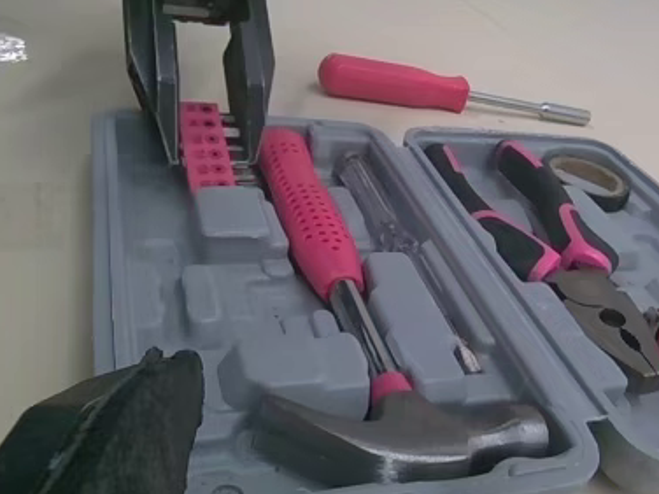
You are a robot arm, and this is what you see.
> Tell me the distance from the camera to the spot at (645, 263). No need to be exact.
275 millimetres.
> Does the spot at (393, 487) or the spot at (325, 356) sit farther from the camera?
The spot at (325, 356).
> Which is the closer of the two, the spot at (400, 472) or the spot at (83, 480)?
The spot at (83, 480).
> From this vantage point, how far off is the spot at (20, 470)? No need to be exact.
64 millimetres.
